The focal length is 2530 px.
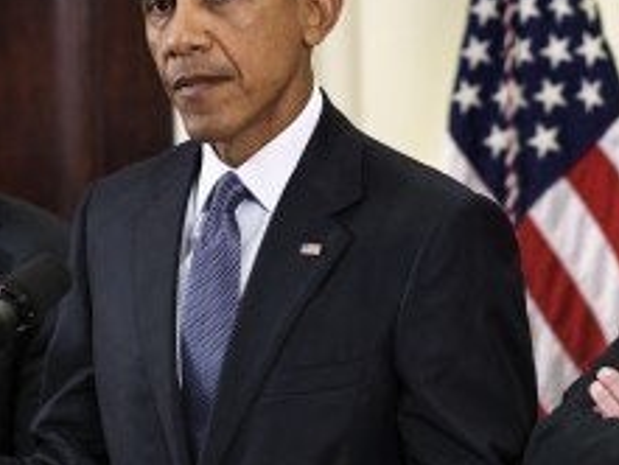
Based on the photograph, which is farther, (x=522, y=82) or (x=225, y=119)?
(x=522, y=82)

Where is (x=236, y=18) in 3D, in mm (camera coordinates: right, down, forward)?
(-86, -252, 2976)

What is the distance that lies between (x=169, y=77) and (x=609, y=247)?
189cm

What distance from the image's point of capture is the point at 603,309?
4.70 metres

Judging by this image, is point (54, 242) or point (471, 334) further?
point (54, 242)

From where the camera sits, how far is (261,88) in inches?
118

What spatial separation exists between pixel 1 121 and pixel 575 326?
127 centimetres

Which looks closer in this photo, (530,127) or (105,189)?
(105,189)

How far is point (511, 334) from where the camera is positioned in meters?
2.94

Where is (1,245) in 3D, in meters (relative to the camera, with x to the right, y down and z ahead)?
(-0.45, 0.02, 3.68)

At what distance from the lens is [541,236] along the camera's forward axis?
4745 mm

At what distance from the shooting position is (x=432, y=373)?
113 inches

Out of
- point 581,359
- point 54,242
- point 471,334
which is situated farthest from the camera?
point 581,359

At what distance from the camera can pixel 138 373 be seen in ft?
9.77

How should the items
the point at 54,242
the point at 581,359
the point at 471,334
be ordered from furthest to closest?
the point at 581,359 → the point at 54,242 → the point at 471,334

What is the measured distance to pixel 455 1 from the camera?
5.16 meters

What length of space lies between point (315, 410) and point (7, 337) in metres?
0.49

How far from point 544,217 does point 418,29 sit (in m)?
0.59

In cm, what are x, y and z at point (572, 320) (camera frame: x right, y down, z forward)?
(49, 16, 470)

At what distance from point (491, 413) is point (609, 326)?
1.82m

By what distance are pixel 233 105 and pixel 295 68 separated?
101mm

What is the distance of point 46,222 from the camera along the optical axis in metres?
3.76

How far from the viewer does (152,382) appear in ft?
9.71
